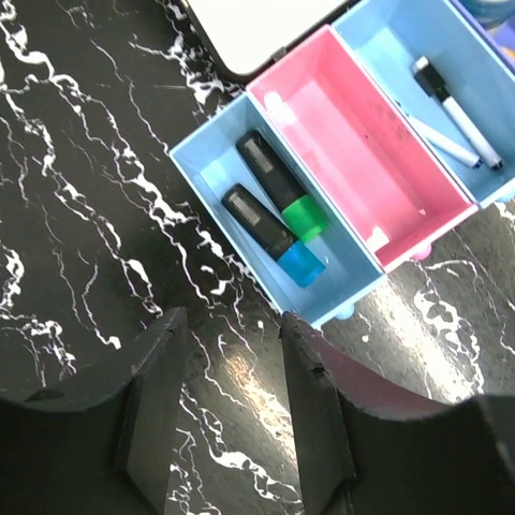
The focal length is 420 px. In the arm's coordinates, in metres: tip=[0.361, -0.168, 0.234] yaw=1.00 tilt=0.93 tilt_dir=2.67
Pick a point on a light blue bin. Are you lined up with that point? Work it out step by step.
Light blue bin: at (212, 170)
Going straight down, the gripper lands at: (269, 299)
Offset right in the picture ≈ -0.051 m
Offset up in the picture ≈ 0.115 m
Picture right, in the arm's axes = (cos(yaw), sin(yaw)) = (cos(1.00), sin(1.00)) = (0.540, 0.841)
Picture up, in the arm's axes = (-sin(yaw), cos(yaw)) = (-0.841, 0.540)
Move = offset right * picture right + offset up * picture up = -0.051 * (0.540, 0.841) + 0.115 * (-0.841, 0.540) = (-0.124, 0.019) m
New position = tip + move = (0.361, -0.168) + (-0.124, 0.019) = (0.237, -0.149) m
Distance to move = sqrt((-0.124)^2 + 0.019^2) = 0.125 m
Lined up (within 0.02 m)? 0.125 >= 0.02, so no
